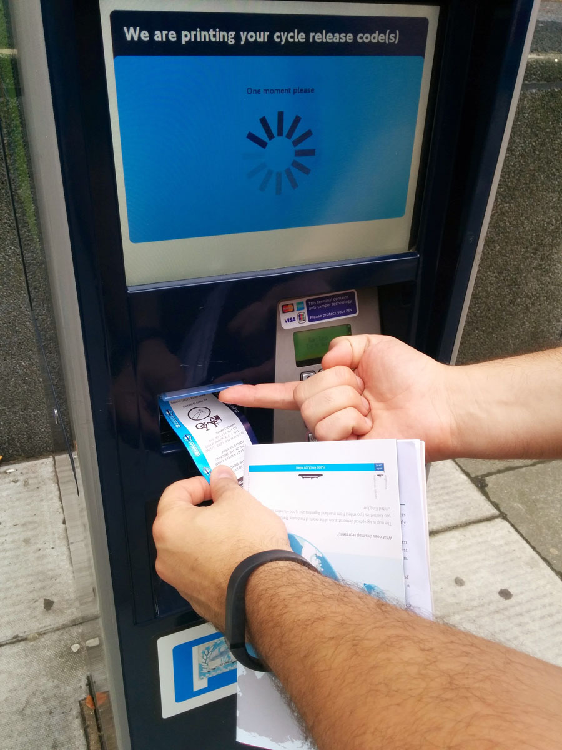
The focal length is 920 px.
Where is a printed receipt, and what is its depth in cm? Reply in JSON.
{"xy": [208, 429], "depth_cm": 69.4}
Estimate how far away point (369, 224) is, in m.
0.706
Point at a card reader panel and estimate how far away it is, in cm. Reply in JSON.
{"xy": [314, 342], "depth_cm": 74.9}
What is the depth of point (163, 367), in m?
0.662
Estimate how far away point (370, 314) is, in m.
0.763
